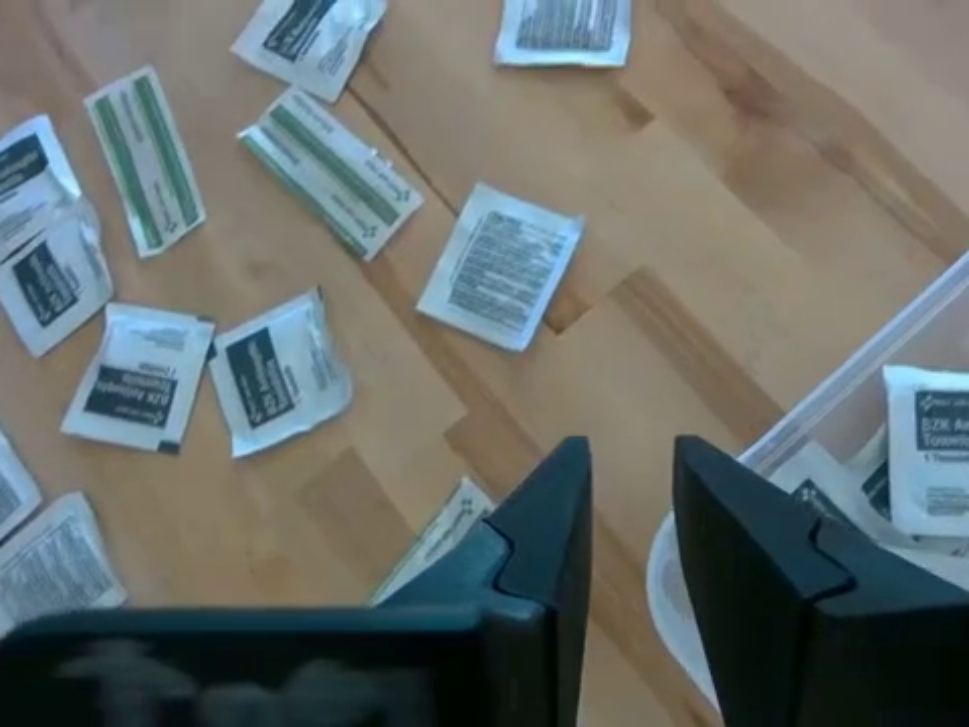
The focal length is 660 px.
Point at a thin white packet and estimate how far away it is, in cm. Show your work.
Location: (285, 384)
Endpoints: (218, 397), (334, 351)
Size in pixels = √((334 − 218)² + (397 − 351)²) = 125 px
Real size ≈ 5.2 cm
Distance from the camera = focal length × real size / size in pixels = 660 × 5.2 / 125 = 27.5 cm
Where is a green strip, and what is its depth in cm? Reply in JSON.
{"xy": [279, 114], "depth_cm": 28.6}
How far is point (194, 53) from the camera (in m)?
0.300
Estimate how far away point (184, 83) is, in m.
0.297
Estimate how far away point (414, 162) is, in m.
0.275
